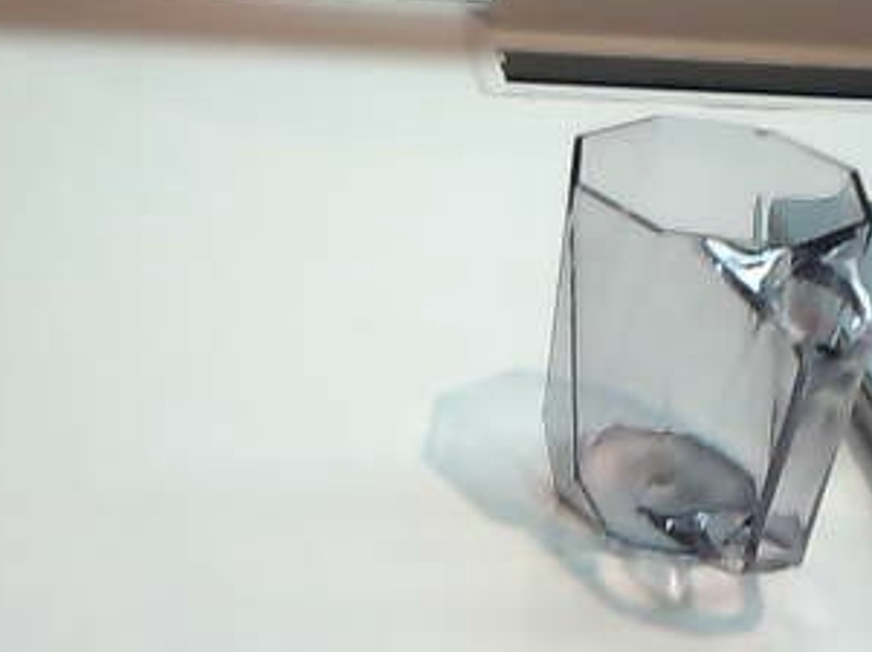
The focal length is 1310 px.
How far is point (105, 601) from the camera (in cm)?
33.5
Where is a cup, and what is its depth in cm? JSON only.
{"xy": [714, 308], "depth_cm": 31.2}
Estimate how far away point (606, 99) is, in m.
0.673
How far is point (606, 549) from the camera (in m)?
0.368
